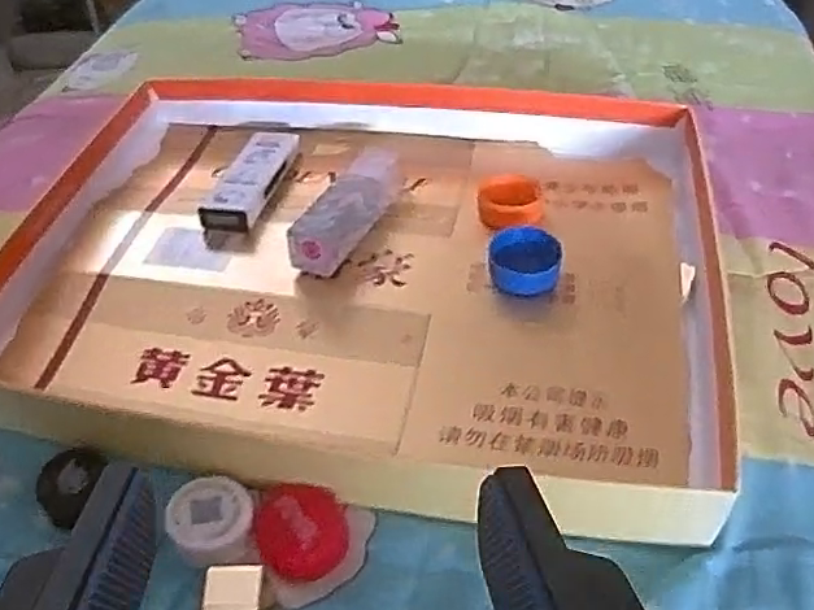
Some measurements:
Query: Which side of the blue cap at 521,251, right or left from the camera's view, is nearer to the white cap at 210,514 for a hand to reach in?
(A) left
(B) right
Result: (A)
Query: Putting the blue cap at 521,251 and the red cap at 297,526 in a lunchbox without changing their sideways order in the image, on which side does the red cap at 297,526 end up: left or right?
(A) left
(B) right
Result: (A)
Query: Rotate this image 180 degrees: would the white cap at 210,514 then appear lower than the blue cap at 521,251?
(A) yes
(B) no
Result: (B)
